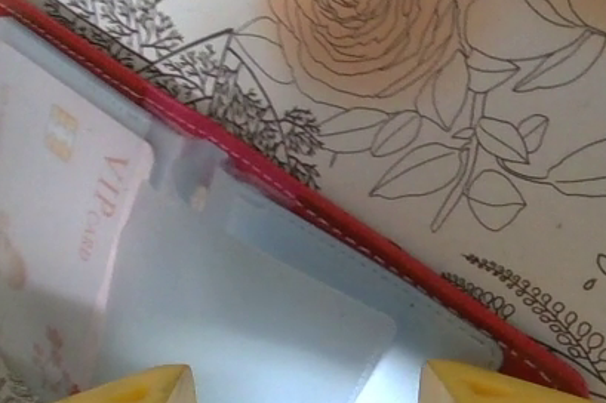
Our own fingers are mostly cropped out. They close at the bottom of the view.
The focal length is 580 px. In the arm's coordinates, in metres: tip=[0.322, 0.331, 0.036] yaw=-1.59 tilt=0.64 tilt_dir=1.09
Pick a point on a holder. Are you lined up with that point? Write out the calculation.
Holder: at (311, 202)
Going straight down, the gripper lands at: (357, 347)
Gap right in the picture ≈ -0.009 m
Gap up in the picture ≈ 0.026 m
Picture right, in the arm's axes = (cos(yaw), sin(yaw)) = (cos(-1.59), sin(-1.59)) = (-0.019, -1.000)
Picture up, in the arm's axes = (-sin(yaw), cos(yaw)) = (1.000, -0.019)
Move = gap right × picture right + gap up × picture up = -0.009 × (-0.019, -1.000) + 0.026 × (1.000, -0.019) = (0.026, 0.009) m
New position = tip + move = (0.322, 0.331) + (0.026, 0.009) = (0.348, 0.340) m
Distance to move = √(0.026² + 0.009²) = 0.028 m
Lined up (within 0.02 m)? 0.028 ≥ 0.02, so no
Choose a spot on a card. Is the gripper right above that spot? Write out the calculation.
Card: at (45, 199)
Going straight down, the gripper lands at: (357, 347)
Gap right in the picture ≈ -0.081 m
Gap up in the picture ≈ 0.020 m
Picture right, in the arm's axes = (cos(yaw), sin(yaw)) = (cos(-1.59), sin(-1.59)) = (-0.019, -1.000)
Picture up, in the arm's axes = (-sin(yaw), cos(yaw)) = (1.000, -0.019)
Move = gap right × picture right + gap up × picture up = -0.081 × (-0.019, -1.000) + 0.020 × (1.000, -0.019) = (0.022, 0.081) m
New position = tip + move = (0.322, 0.331) + (0.022, 0.081) = (0.344, 0.412) m
Distance to move = √(0.022² + 0.081²) = 0.084 m
Lined up (within 0.02 m)? 0.084 ≥ 0.02, so no
